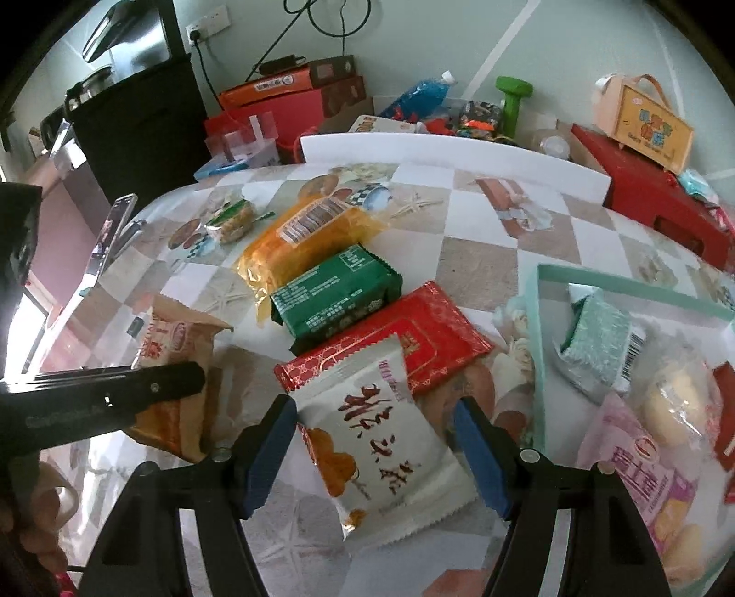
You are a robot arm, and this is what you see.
Prompt: How far from the camera would you say the white pastry pack at (381, 441) is?
Response: About 10.7 centimeters.

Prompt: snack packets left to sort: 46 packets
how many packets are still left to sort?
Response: there are 46 packets left to sort.

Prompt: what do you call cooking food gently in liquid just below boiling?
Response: simmering

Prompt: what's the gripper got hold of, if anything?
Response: looks like a white snack packet between its fingertips

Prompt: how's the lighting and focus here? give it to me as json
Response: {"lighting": "indoor, fairly soft", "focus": "mostly clear, a bit soft in places"}

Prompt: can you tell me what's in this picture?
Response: a black gripper is reaching over a checkered tablecloth with several wrapped snacks on it, next to a tray of more packets and with boxes and clutter at the back.

